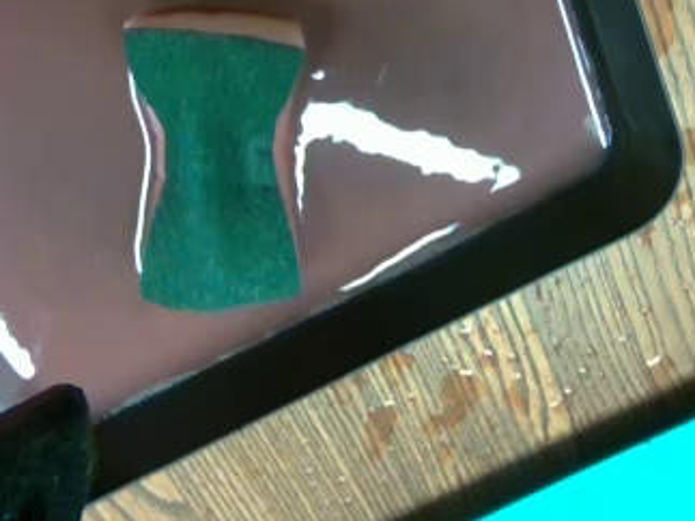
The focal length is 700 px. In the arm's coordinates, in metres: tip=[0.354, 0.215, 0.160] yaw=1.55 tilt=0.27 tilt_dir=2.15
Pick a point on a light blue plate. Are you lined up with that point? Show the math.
Light blue plate: pixel (672, 504)
Going straight down, the gripper lands at: (330, 137)
Gap right in the image ≈ 0.158 m
Gap up in the image ≈ -0.190 m
Image right, in the arm's axes = (cos(yaw), sin(yaw)) = (cos(1.55), sin(1.55)) = (0.021, 1.000)
Image up, in the arm's axes = (-sin(yaw), cos(yaw)) = (-1.000, 0.021)
Move = gap right × image right + gap up × image up = 0.158 × (0.021, 1.000) + (-0.190) × (-1.000, 0.021) = (0.193, 0.154) m
New position = tip + move = (0.354, 0.215) + (0.193, 0.154) = (0.547, 0.369) m
Length of the move = √(0.193² + 0.154²) = 0.247 m
Lined up (within 0.02 m)? 0.247 ≥ 0.02, so no
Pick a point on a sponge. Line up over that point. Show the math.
Sponge: pixel (211, 59)
Going straight down, the gripper lands at: (330, 137)
Gap right in the image ≈ -0.035 m
Gap up in the image ≈ 0.031 m
Image right, in the arm's axes = (cos(yaw), sin(yaw)) = (cos(1.55), sin(1.55)) = (0.021, 1.000)
Image up, in the arm's axes = (-sin(yaw), cos(yaw)) = (-1.000, 0.021)
Move = gap right × image right + gap up × image up = -0.035 × (0.021, 1.000) + 0.031 × (-1.000, 0.021) = (-0.032, -0.034) m
New position = tip + move = (0.354, 0.215) + (-0.032, -0.034) = (0.322, 0.181) m
Length of the move = √((-0.032)² + (-0.034)²) = 0.047 m
Lined up before the move (within 0.02 m)? 0.047 ≥ 0.02, so no
